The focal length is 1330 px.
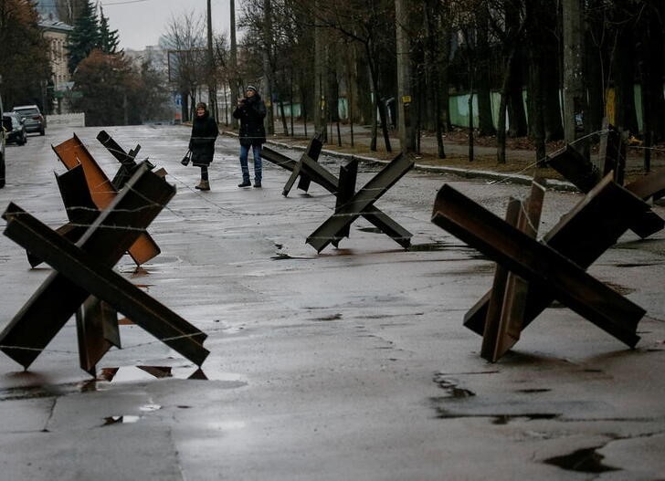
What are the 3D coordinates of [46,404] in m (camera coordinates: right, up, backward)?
(-1.54, -0.89, -7.15)

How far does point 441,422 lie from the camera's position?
6.46 m

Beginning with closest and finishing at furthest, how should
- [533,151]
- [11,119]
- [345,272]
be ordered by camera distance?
1. [345,272]
2. [533,151]
3. [11,119]

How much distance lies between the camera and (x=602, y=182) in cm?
800

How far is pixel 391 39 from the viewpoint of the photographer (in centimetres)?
4481

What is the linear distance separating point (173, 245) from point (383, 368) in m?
8.97

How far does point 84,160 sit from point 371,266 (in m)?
3.59

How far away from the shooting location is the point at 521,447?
5.93 meters

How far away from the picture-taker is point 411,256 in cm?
1423

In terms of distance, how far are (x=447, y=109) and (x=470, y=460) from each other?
50.0 meters

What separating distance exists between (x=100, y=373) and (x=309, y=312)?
264 centimetres

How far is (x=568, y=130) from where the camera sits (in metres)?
24.6

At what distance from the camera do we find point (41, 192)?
1103 inches

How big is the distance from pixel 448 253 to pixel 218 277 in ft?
9.25

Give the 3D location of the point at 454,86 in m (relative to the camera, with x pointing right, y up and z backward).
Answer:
(5.89, 7.46, -64.12)

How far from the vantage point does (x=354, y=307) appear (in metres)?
10.6

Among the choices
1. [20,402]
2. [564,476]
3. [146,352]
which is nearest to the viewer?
[564,476]

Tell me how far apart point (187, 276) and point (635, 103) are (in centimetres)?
3121

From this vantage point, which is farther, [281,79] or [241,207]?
[281,79]

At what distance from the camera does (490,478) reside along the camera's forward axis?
5.45 meters

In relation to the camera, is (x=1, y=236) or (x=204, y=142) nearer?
(x=1, y=236)

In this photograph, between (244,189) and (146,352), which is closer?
(146,352)

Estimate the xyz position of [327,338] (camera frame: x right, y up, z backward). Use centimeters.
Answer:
(-3, -67, -904)
